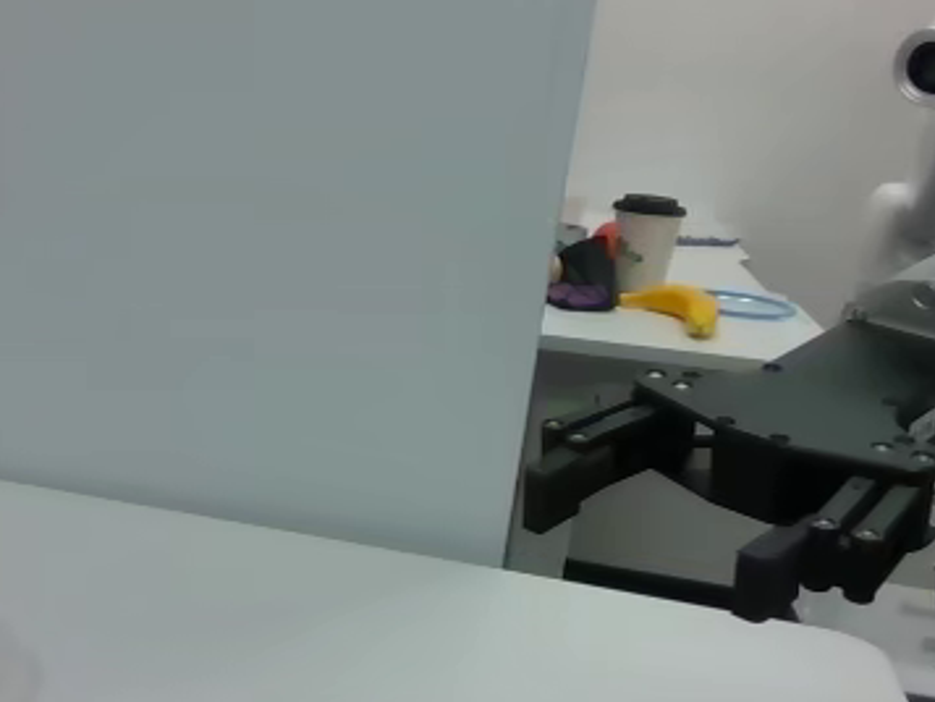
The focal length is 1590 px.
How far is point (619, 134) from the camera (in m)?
2.474
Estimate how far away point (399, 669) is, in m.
0.720
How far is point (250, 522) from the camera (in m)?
0.899
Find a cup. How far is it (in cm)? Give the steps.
Location: (653, 221)
Endpoints: (649, 195), (649, 286)
Span in pixels = 286 − 195 = 91 px
True span ≈ 11.0 cm
Depth = focal length × true span / span in pixels = 1590 × 11.0 / 91 = 192.2 cm
